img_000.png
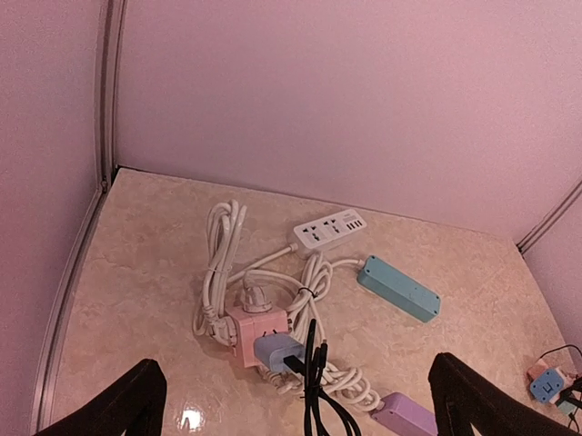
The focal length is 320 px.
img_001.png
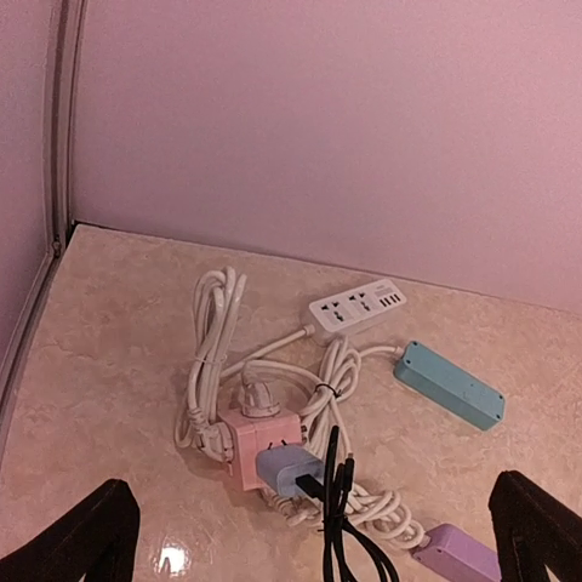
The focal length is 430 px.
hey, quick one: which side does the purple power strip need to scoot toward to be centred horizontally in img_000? Left.
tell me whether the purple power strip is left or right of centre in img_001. Right.
